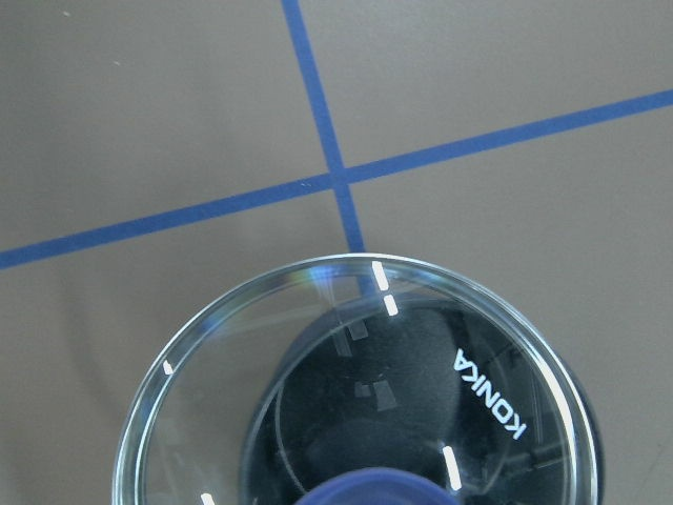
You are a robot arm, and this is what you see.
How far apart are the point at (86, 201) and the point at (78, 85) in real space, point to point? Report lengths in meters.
0.069
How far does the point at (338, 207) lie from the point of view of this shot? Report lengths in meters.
0.304
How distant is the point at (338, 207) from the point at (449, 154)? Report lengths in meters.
0.078
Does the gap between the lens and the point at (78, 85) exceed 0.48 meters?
No
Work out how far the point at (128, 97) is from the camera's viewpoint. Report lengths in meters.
0.293
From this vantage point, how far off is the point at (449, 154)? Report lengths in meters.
0.308
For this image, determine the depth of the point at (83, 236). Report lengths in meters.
0.295
